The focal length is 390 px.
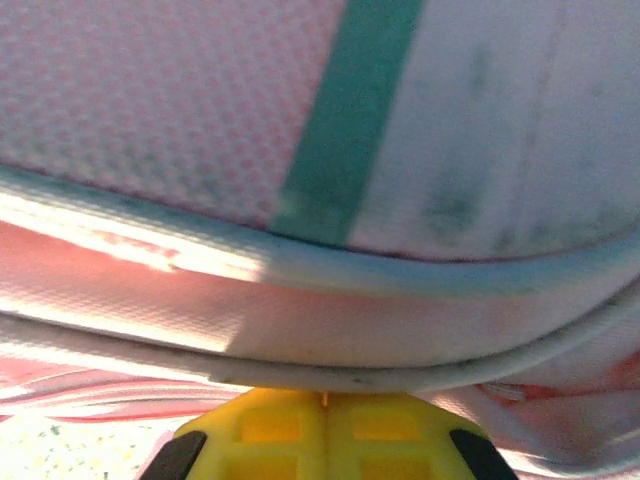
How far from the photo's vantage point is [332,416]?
0.222ft

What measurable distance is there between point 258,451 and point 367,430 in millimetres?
18

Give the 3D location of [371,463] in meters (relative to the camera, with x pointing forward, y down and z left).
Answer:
(0.058, 0.033, -0.007)

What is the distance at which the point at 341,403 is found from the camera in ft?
0.236

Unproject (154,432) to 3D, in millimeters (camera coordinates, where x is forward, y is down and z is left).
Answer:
(159, 77, 68)

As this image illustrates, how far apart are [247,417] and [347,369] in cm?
2.0

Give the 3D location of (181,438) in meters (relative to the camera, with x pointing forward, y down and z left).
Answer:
(0.062, 0.031, 0.022)

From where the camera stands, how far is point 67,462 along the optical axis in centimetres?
16.2

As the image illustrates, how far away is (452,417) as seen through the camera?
0.218 feet

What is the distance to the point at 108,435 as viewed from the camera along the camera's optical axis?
161 mm

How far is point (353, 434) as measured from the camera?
0.204ft

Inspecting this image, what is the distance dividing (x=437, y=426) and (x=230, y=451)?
3.3 cm

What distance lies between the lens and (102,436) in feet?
0.529

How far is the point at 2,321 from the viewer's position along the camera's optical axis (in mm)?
67

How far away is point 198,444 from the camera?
0.196 feet
